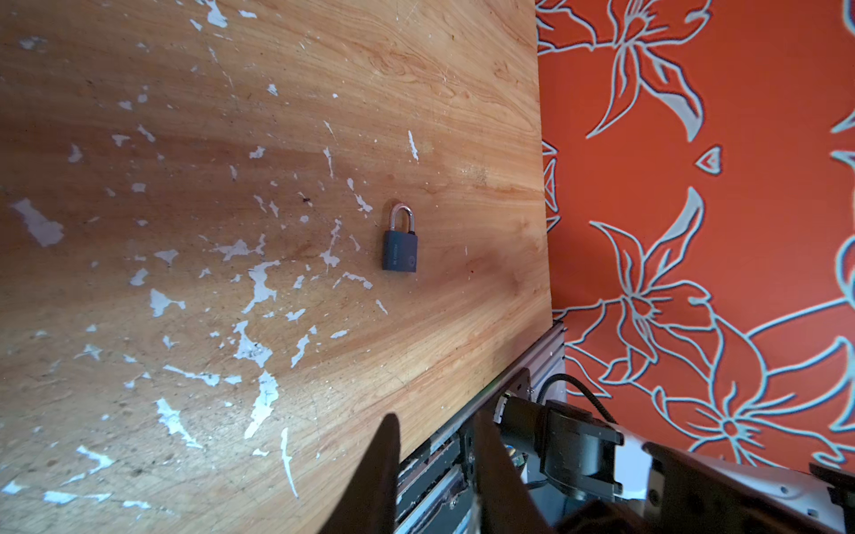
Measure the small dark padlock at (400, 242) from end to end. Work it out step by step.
True size ≈ 6.3 cm
Opposite edges: (399, 271), (402, 203)
Size in the image = √((402 - 399)² + (271 - 203)²) = 68 px
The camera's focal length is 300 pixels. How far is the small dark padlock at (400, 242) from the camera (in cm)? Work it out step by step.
Depth = focal length × true size / size in the image = 300 × 6.3 / 68 = 27.8 cm
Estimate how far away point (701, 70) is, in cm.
49.6
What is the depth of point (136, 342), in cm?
15.6
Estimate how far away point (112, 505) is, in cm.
15.0
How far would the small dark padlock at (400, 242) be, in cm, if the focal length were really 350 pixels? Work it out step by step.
Depth = focal length × true size / size in the image = 350 × 6.3 / 68 = 32.4 cm
